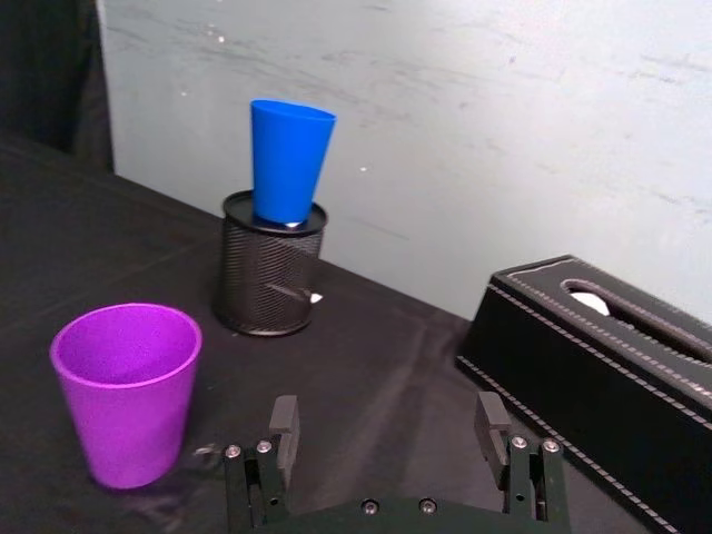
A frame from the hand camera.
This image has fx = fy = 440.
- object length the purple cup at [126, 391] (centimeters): 9
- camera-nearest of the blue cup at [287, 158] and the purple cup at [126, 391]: purple cup
